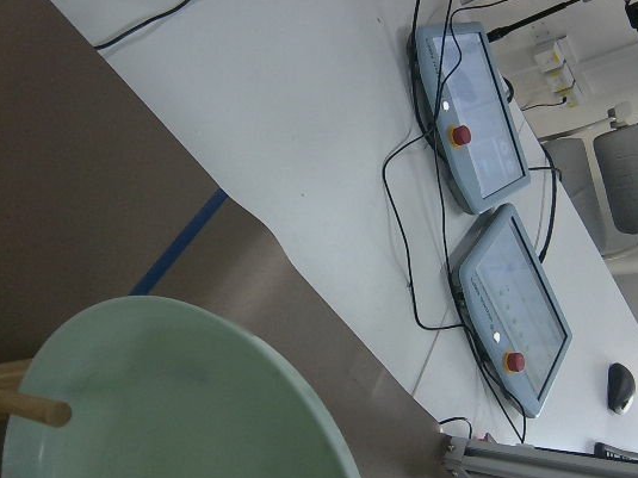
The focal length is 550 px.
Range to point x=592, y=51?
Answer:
Looks like 216 centimetres.
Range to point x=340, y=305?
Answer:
Looks like 67 centimetres.
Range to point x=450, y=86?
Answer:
Looks like 85 centimetres.
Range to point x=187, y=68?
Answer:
Looks like 57 centimetres.
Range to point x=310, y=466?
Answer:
Looks like 20 centimetres.
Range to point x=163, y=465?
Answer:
Looks like 24 centimetres.
